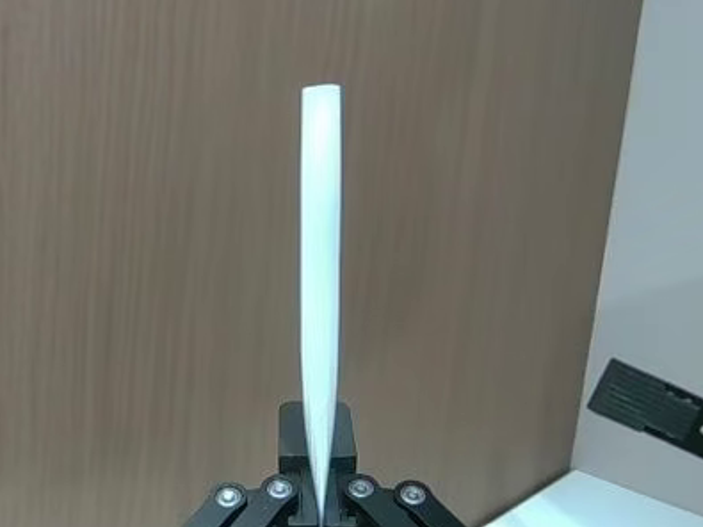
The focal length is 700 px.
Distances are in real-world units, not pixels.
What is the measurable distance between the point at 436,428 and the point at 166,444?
27.2 cm

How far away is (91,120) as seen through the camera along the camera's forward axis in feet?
0.953

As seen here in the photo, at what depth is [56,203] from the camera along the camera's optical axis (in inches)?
11.17

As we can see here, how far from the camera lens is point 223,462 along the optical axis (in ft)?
1.272

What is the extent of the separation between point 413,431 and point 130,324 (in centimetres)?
28.2

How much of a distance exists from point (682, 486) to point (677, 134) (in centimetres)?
35.9

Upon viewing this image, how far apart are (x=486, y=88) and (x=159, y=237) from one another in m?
0.307

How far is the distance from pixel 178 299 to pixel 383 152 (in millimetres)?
177

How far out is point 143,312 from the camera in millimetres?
328

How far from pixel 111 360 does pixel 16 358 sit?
1.82 inches

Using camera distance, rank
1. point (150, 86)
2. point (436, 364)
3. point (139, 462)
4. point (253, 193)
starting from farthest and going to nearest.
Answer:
point (436, 364), point (253, 193), point (139, 462), point (150, 86)

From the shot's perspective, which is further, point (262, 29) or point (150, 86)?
point (262, 29)

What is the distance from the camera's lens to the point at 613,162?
752mm

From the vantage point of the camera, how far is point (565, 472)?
0.806 meters

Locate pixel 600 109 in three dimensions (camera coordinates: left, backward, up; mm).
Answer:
(-240, -705, 150)

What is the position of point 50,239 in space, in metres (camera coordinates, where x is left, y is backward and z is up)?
(0.127, -0.285, 0.010)

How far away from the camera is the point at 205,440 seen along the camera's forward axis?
37.4 centimetres

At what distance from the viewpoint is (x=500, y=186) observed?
57.9 centimetres

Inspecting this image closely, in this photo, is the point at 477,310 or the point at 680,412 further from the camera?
the point at 477,310

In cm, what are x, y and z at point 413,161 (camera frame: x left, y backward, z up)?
(-4.1, -47.9, 6.9)

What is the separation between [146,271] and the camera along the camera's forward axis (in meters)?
0.326

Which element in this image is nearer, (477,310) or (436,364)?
(436,364)

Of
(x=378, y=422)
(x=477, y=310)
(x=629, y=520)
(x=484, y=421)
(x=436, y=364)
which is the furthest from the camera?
(x=629, y=520)
